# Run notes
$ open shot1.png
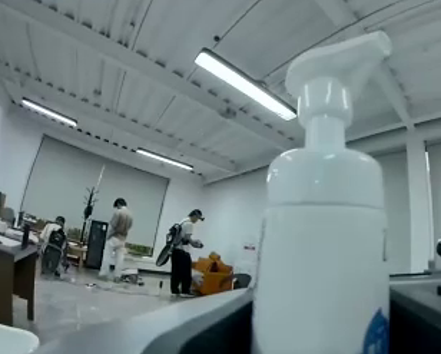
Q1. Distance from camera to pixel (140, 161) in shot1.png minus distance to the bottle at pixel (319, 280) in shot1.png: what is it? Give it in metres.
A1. 5.69

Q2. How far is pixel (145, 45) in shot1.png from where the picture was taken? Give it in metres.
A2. 2.33

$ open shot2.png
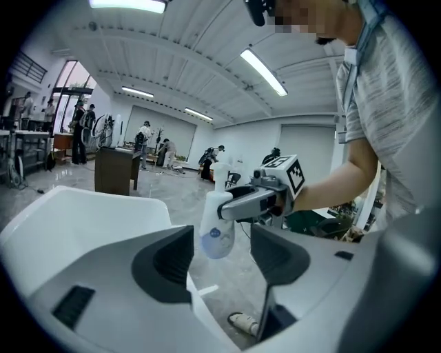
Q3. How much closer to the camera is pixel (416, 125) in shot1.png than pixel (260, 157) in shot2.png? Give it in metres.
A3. 1.36

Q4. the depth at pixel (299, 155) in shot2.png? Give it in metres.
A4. 2.38

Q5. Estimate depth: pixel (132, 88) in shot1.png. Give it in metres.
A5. 3.20

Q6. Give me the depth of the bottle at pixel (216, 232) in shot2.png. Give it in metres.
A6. 0.16

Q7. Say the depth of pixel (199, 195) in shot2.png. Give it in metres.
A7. 2.46

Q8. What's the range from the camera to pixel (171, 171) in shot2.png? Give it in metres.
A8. 3.89

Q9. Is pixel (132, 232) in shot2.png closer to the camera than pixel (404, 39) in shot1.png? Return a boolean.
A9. True

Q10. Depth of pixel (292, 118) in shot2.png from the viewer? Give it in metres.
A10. 2.47

